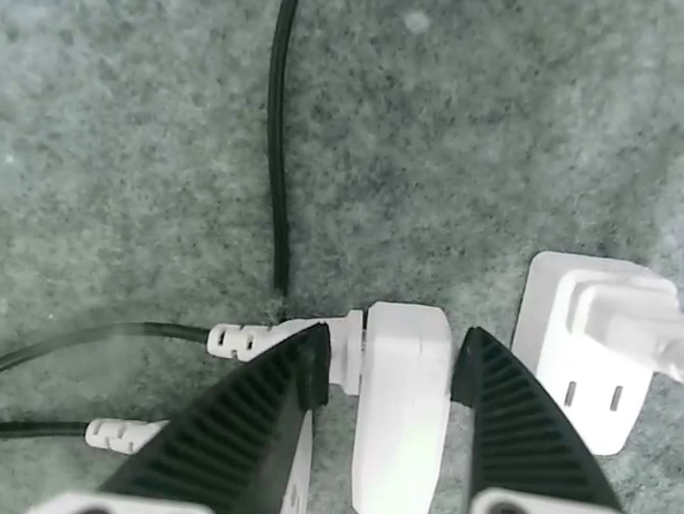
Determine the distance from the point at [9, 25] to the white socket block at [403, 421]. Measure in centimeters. 12.6 cm
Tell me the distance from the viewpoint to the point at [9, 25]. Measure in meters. 0.112 m
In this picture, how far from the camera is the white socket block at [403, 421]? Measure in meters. 0.130 m
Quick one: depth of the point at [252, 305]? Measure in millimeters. 136 mm
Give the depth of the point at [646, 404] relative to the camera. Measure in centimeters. 15.1 cm
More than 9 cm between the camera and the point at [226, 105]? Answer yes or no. yes
